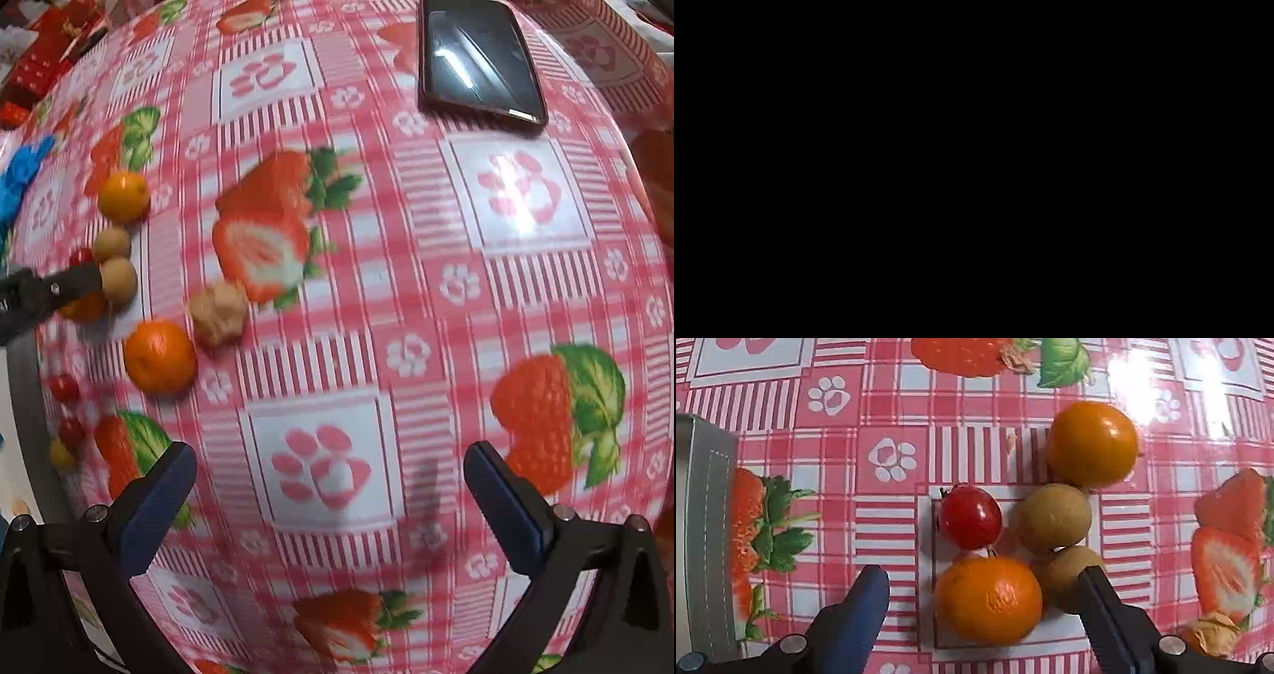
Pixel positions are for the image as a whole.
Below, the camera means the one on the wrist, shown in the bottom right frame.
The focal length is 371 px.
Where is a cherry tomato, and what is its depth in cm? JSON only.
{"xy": [970, 516], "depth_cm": 13.0}
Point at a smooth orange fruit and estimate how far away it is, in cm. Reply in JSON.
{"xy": [1093, 444], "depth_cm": 12.8}
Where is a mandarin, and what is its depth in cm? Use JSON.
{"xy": [988, 600], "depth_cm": 11.3}
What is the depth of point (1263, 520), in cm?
16.2
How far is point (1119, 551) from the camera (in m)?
0.152
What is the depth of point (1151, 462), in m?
0.160
